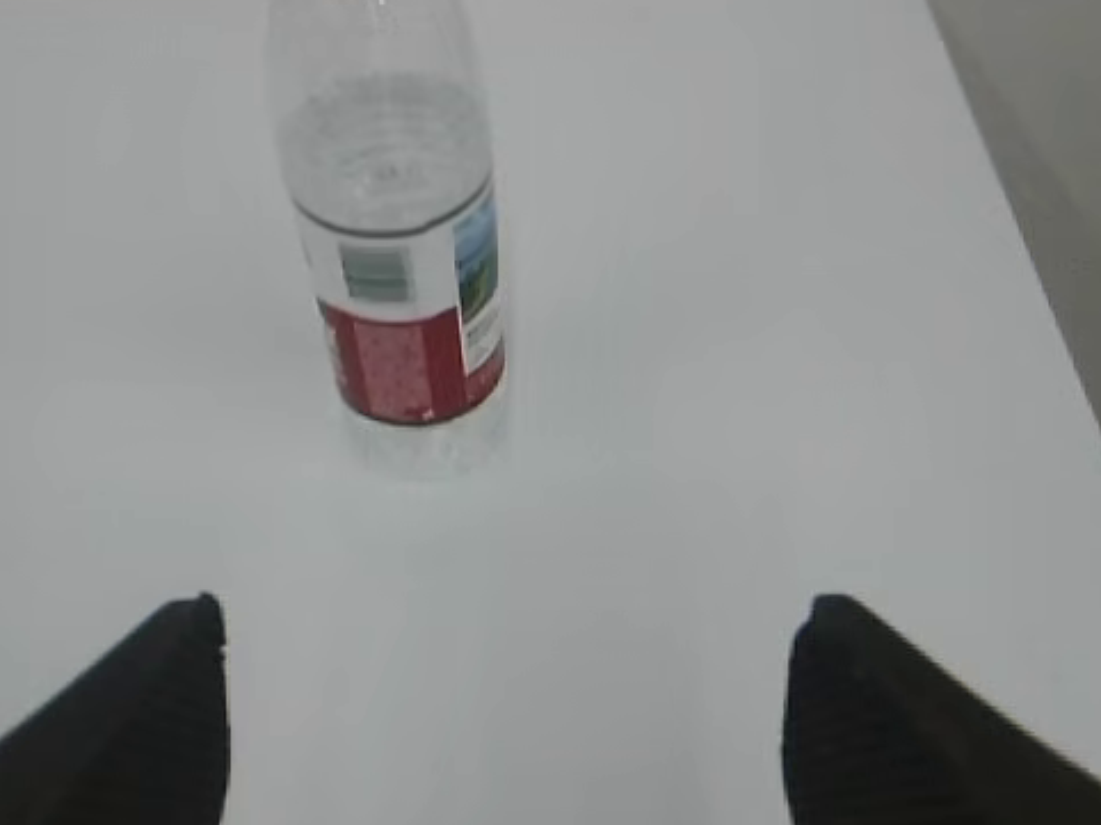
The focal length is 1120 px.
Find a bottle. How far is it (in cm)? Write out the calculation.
Position in the image: (380, 122)
Endpoints: (289, 190), (493, 161)
Size in pixels = sqrt((493 - 289)^2 + (190 - 161)^2) = 206 px
True size: about 6.0 cm
Depth = focal length * true size / size in pixels = 1120 * 6.0 / 206 = 32.6 cm
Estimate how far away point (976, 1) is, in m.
0.648
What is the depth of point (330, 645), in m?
0.377
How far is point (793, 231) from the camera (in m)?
0.495
